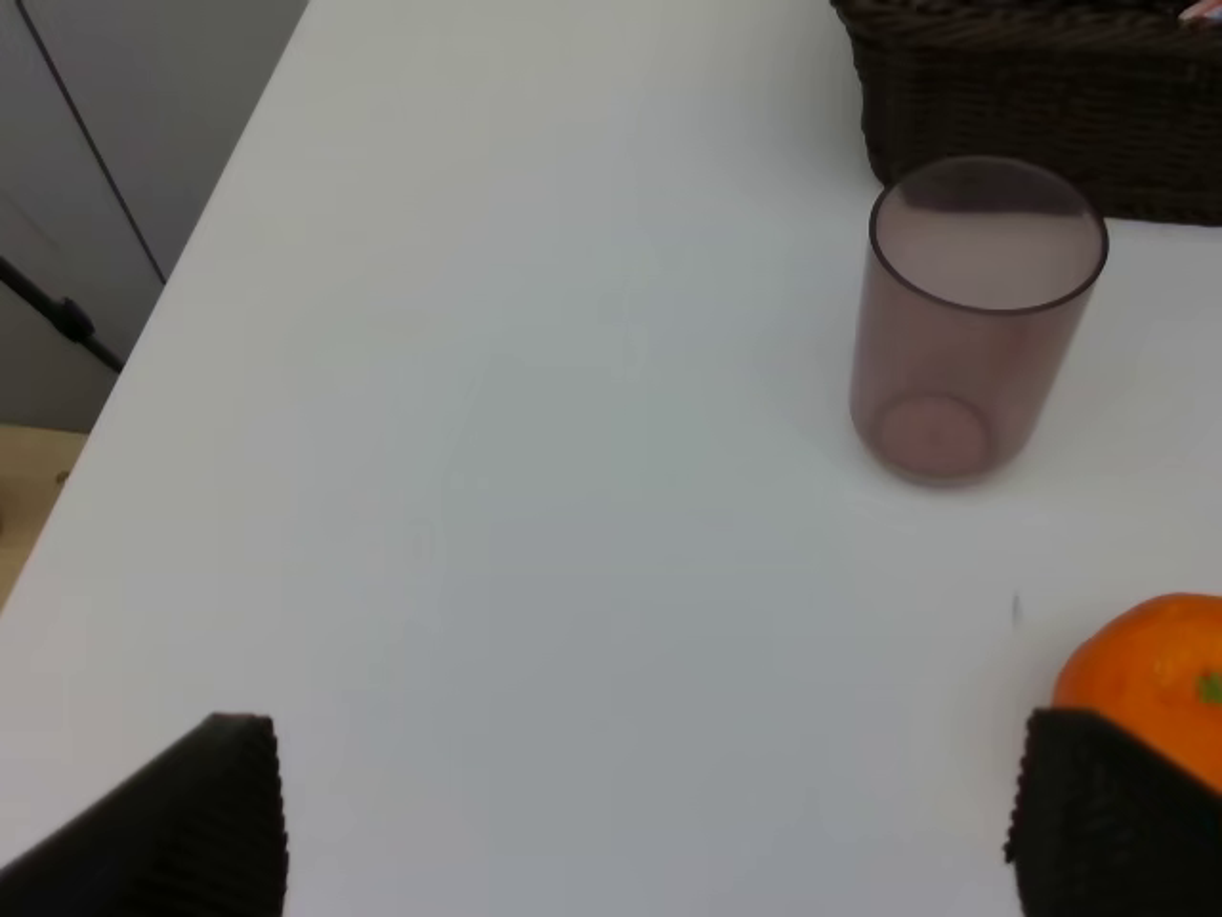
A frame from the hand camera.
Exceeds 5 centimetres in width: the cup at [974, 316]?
yes

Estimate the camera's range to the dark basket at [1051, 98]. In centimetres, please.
39.0 centimetres

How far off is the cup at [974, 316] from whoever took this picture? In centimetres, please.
30.9 centimetres

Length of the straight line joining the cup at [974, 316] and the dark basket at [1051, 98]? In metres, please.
0.126 metres

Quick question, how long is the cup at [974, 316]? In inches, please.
4.1 inches

